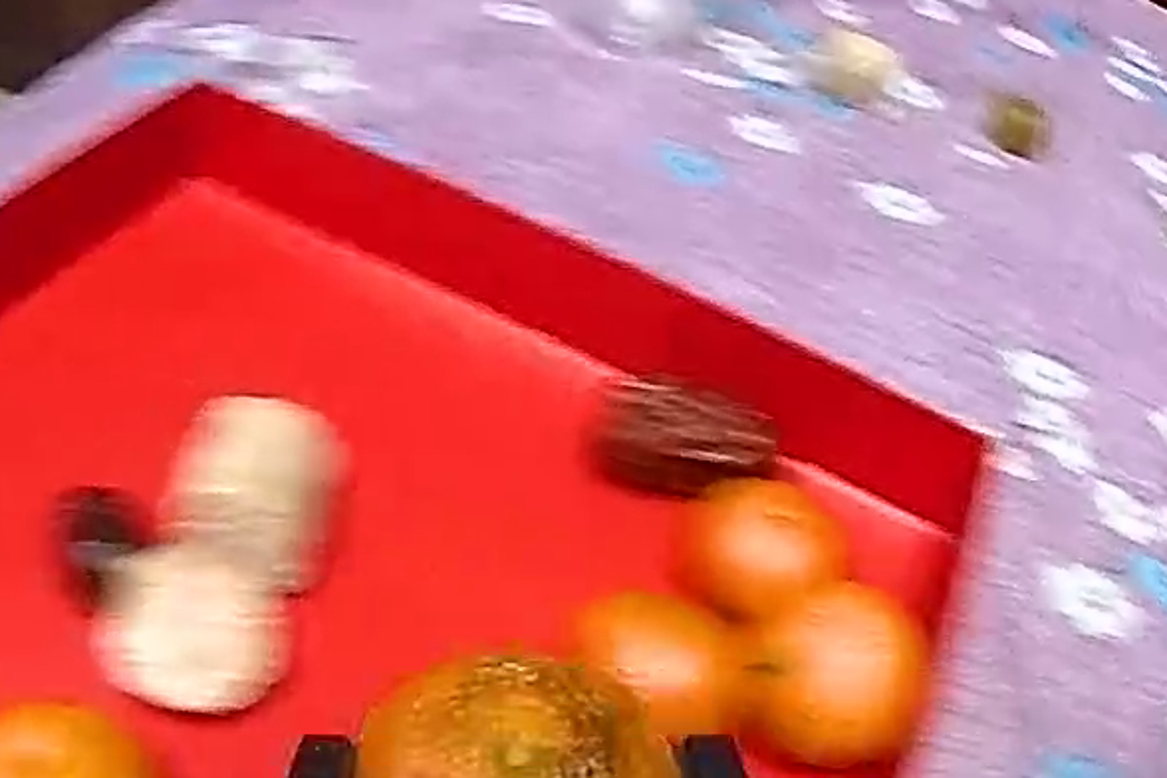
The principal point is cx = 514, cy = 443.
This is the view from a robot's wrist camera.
Q: Identify the beige grainy chunk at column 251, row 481 and give its position relative to the camera as x, y, z in mm, using the axes x right, y down, z forward.
A: [-52, 5, 231]
Q: With the camera at the origin and axes x right, y down, z forward, what are the coordinates of the wrinkled date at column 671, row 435 in mm?
A: [34, -4, 273]
Q: Roughly where is the pale round slice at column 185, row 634 relative to the camera, in mm? Use x right, y down, z forward for the axes and give x, y, z.
A: [-61, 33, 214]
